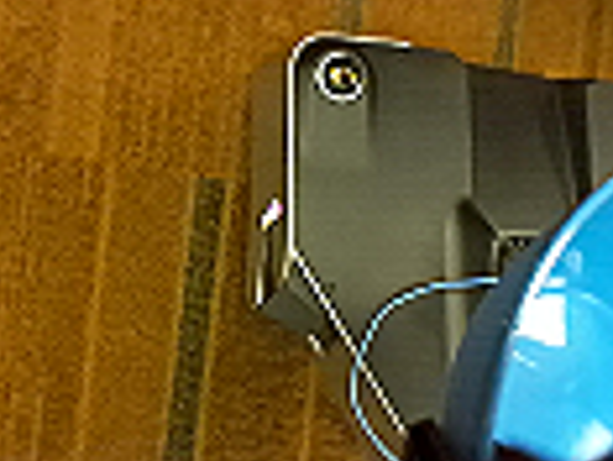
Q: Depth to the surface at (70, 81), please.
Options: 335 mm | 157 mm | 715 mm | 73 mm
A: 715 mm
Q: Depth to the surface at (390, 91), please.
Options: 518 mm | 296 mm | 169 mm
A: 518 mm
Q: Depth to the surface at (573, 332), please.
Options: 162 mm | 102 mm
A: 162 mm
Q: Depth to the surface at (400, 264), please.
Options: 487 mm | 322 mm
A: 487 mm
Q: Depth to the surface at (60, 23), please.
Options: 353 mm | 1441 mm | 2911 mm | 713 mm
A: 713 mm
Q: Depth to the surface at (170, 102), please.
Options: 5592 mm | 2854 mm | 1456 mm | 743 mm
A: 743 mm
